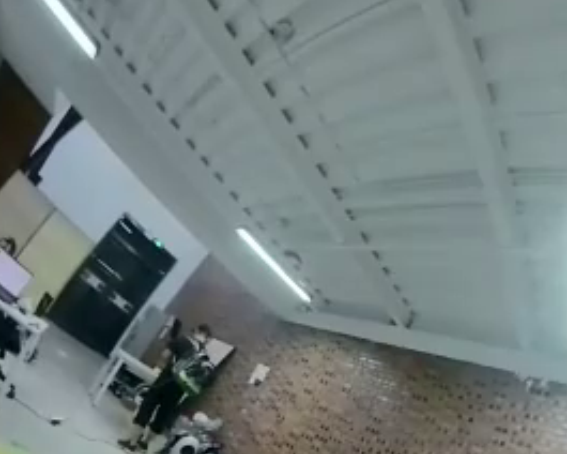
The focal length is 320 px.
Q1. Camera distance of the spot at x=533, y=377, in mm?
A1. 2005 millimetres.

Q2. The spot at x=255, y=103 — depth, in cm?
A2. 261.2 centimetres.

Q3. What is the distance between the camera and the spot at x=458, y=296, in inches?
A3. 109.2 inches.

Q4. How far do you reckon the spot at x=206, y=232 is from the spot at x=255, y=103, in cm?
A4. 237.6 centimetres.

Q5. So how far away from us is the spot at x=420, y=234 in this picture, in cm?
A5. 259.3 centimetres.

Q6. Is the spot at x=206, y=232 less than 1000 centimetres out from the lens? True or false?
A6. True.

